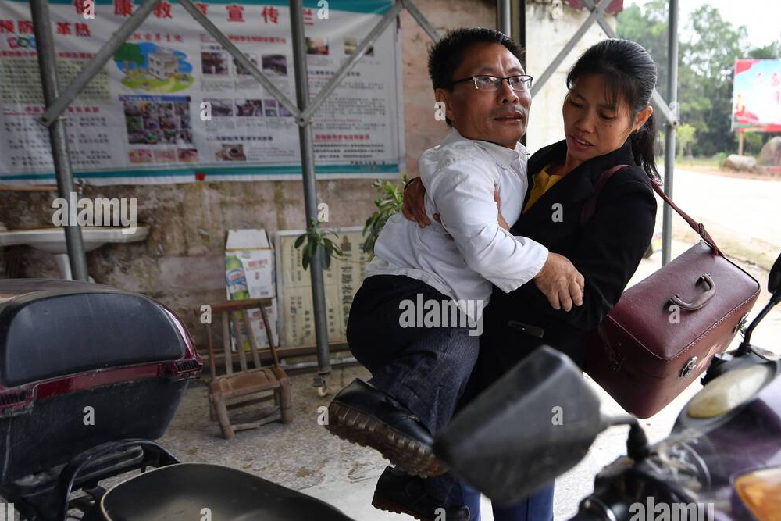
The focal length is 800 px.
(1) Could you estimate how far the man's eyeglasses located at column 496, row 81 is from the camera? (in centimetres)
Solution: 134.4 cm.
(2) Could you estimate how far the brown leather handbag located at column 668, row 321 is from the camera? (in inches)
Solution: 51.7 in.
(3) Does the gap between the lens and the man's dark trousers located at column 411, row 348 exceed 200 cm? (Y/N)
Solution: N.
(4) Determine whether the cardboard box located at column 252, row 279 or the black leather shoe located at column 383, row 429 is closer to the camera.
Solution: The black leather shoe.
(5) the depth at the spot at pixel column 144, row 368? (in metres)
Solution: 1.290 m.
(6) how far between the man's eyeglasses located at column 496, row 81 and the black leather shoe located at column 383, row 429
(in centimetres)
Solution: 61.0 cm.
